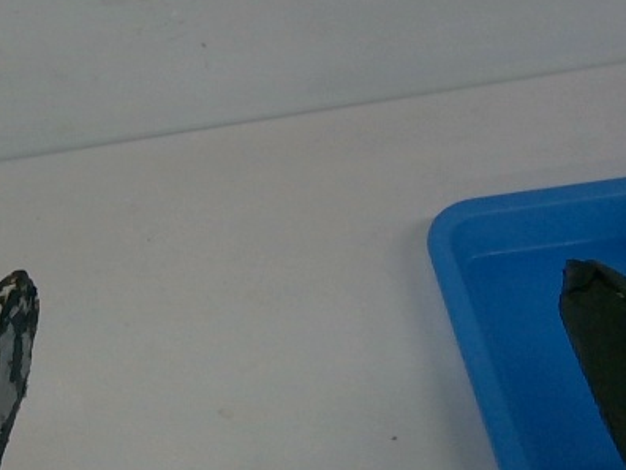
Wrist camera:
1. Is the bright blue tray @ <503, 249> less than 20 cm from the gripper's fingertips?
No
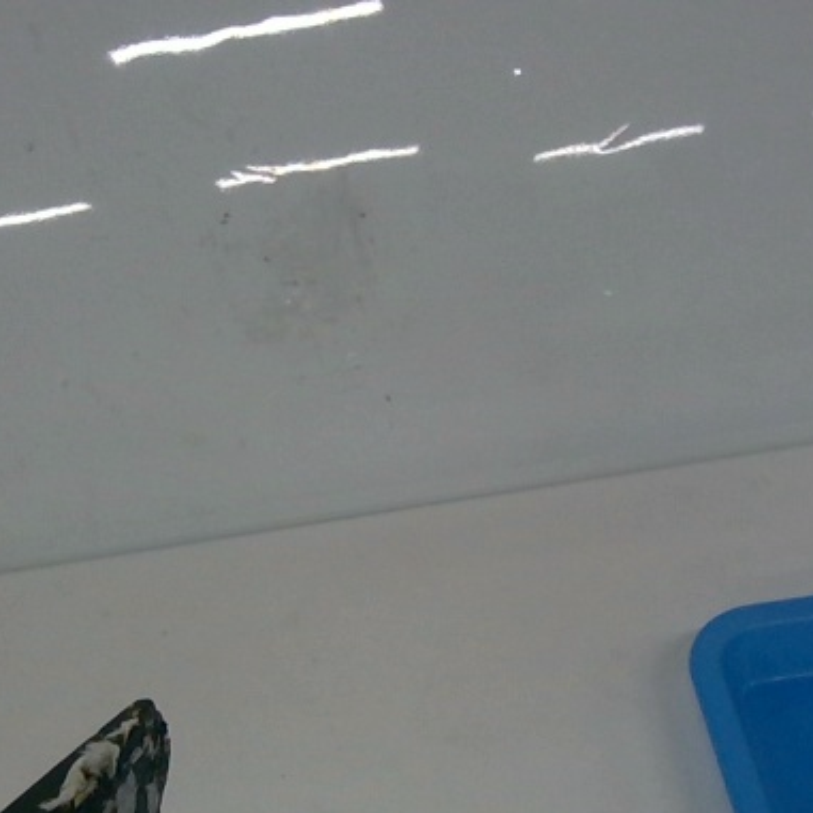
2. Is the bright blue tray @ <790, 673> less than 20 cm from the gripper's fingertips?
No
